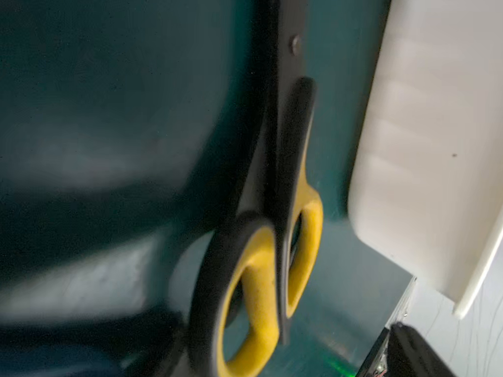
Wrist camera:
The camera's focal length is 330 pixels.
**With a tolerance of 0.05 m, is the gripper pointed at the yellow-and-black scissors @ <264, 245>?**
Yep

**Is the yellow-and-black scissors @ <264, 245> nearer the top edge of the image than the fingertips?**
Yep

